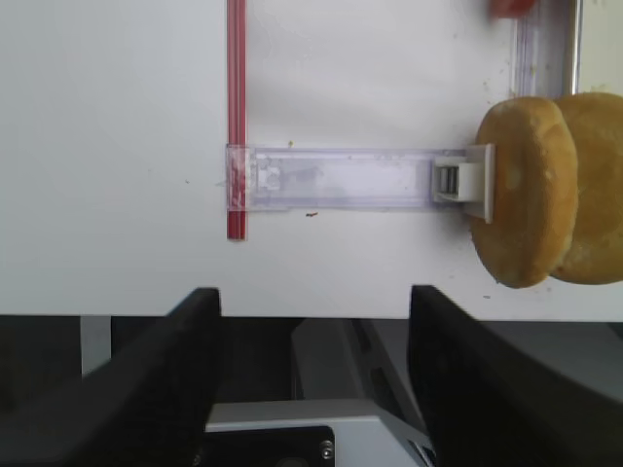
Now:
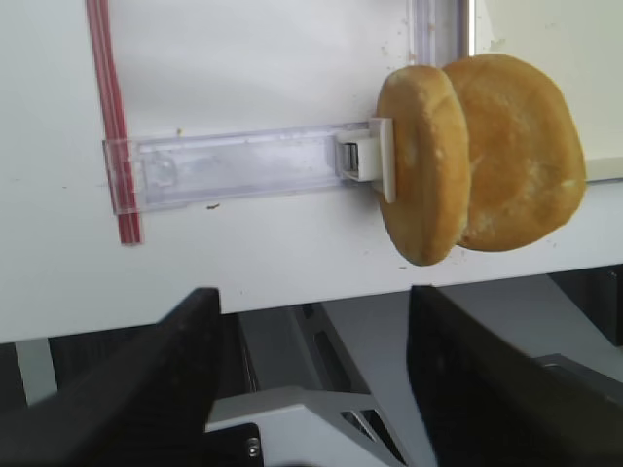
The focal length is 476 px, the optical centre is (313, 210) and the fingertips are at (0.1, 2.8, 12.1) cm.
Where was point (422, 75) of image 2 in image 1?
[533, 104]
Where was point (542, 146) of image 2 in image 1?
out of view
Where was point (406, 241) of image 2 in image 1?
[501, 263]
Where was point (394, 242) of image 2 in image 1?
[486, 265]
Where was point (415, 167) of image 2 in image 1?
[518, 190]
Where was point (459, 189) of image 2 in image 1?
[567, 209]
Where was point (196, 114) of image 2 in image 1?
[307, 129]
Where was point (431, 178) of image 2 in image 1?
[538, 198]
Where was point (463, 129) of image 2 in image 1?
[573, 155]
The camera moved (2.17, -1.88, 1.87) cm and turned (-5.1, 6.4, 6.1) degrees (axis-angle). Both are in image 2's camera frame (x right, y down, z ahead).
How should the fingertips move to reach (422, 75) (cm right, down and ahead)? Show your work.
In image 1: (533, 104)
Lens distortion: small
With the camera's turn undone = (533, 104) rotated by (5.1, -6.4, -6.1) degrees = (462, 44)
Disparity in x = 462 - 422 = 40 px
Pixels from centre = 462 - 313 = 149 px
Depth = (focal length × move right - pixels from centre × move ahead) / disparity = (476 × 2.17 - 149 × 1.87) / 40 = (1032.92 - 278.63) / 40 = 754.29 / 40 = 18.9 cm
Right of the camera = (x - centre x) × depth / focal length = (422 - 313) × 18.9 / 476 = 4.3 cm
Down from the camera = (y - centre y) × depth / focal length = (75 - 210) × 18.9 / 476 = -5.4 cm
Offset = (right, down, depth) - fingertips = (4.3, -5.4, 18.9) - (0.1, 2.8, 12.1) = (4.2, -8.2, 6.8) cm
Is that point where the fingertips would close? no
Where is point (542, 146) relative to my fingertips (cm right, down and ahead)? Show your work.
In image 1: out of view, so can't triangulate
Estimated depth ≈ 19.7 cm
Right of the camera = (x - centre x) × depth / focal length = (542 - 313) × 19.7 / 476 = 9.5 cm
Down from the camera = (y - centre y) × depth / focal length = (146 - 210) × 19.7 / 476 = -2.6 cm
Offset = (right, down, depth) - fingertips = (9.5, -2.6, 19.7) - (0.1, 2.8, 12.1) = (9.4, -5.4, 7.6) cm
Is that point where the fingertips would close? no
